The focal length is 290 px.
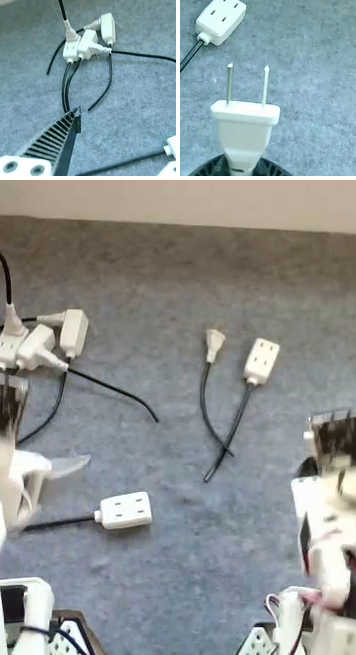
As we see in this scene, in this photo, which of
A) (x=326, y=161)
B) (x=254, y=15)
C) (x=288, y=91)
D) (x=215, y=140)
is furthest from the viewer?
(x=254, y=15)

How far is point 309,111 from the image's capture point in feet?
0.889

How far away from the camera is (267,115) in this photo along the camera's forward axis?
0.325 feet

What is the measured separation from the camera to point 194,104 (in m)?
0.240

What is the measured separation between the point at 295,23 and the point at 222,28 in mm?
88

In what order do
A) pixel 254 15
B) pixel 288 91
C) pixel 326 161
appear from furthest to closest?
pixel 254 15 > pixel 288 91 > pixel 326 161

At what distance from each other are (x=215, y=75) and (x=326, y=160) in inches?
4.89

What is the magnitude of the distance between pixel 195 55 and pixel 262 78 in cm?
6.3

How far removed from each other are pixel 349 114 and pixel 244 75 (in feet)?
0.359

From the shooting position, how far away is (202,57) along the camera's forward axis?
0.263m

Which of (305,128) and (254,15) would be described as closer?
(305,128)

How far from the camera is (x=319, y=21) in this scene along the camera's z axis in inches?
12.93

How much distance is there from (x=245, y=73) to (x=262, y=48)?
0.036 m

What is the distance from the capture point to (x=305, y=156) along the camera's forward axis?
250 mm

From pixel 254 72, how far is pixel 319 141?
87 mm

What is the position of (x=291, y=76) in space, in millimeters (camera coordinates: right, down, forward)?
(22, -11, 282)

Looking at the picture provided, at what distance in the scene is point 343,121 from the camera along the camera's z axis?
27.7 centimetres

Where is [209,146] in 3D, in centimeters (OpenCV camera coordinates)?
(-4.7, 4.6, 22.8)

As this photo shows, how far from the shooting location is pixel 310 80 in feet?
0.943

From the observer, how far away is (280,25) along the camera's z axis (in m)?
0.309

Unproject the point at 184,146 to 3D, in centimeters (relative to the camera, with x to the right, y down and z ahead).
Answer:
(-6.5, 4.5, 22.2)

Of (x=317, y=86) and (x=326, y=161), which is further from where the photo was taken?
(x=317, y=86)
